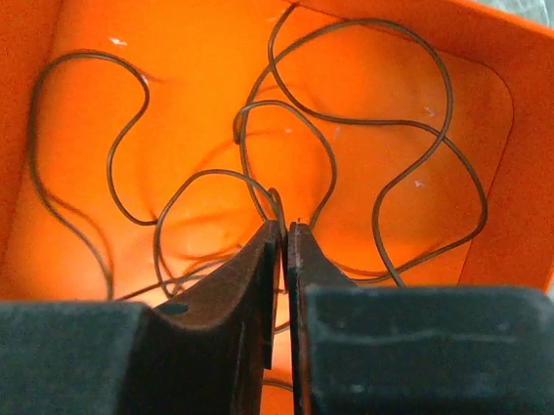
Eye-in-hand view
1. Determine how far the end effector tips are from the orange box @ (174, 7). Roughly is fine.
roughly 9 cm
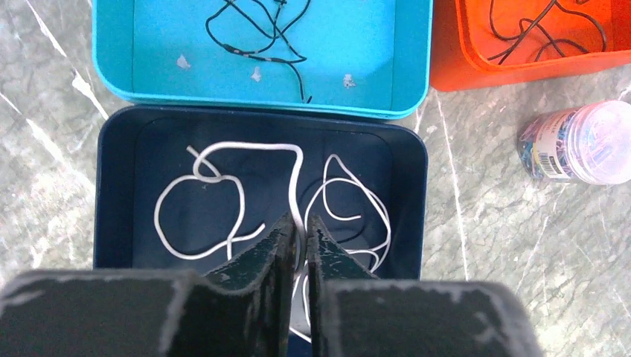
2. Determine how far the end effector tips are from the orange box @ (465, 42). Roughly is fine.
roughly 15 cm
